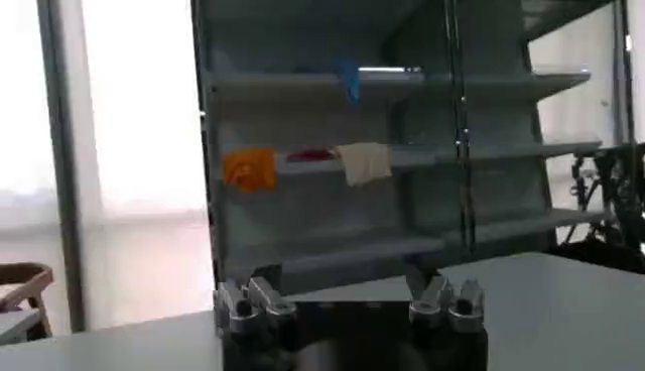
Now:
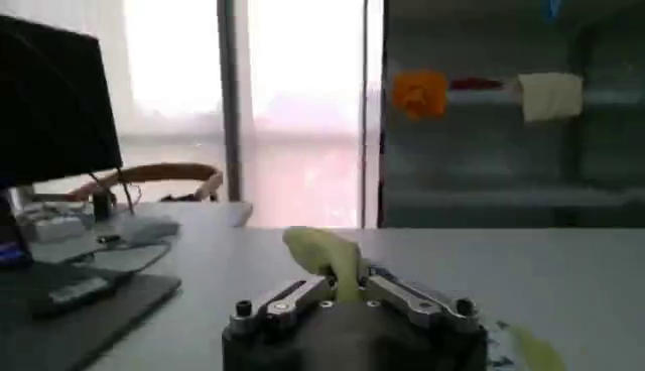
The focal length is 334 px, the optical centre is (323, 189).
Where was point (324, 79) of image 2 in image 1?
[174, 158]
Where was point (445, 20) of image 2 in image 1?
[277, 101]
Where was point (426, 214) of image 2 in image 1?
[288, 281]
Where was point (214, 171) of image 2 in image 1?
[40, 270]
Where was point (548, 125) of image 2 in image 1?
[383, 184]
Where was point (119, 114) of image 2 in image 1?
out of view
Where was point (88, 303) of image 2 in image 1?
out of view
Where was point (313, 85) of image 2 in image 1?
[163, 164]
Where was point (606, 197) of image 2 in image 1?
[428, 242]
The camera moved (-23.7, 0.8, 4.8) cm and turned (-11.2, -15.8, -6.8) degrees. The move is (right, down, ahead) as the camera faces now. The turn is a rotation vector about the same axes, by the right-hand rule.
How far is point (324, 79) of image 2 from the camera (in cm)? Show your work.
Same point in image 1: (174, 158)
Lens distortion: small
With the camera's turn undone = (174, 158) rotated by (11.2, 15.8, 6.8) degrees = (279, 83)
Shift in x = 279 - 324 = -45 px
Pixels from centre = 279 - 323 = -44 px
Depth = (focal length * move right - pixels from centre * move ahead) / shift = (334 * (-23.7) - (-44) * 4.8) / (-45) = (-7915.8 - (-211.2)) / (-45) = -7704.6 / (-45) = 171.2 cm
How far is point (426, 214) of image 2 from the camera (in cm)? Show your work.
Same point in image 1: (288, 281)
Lens distortion: small
With the camera's turn undone = (288, 281) rotated by (11.2, 15.8, 6.8) degrees = (374, 214)
Shift in x = 374 - 426 = -52 px
Pixels from centre = 374 - 323 = 51 px
Depth = (focal length * move right - pixels from centre * move ahead) / shift = (334 * (-23.7) - 51 * 4.8) / (-52) = (-7915.8 - 244.8) / (-52) = -8160.6 / (-52) = 156.9 cm
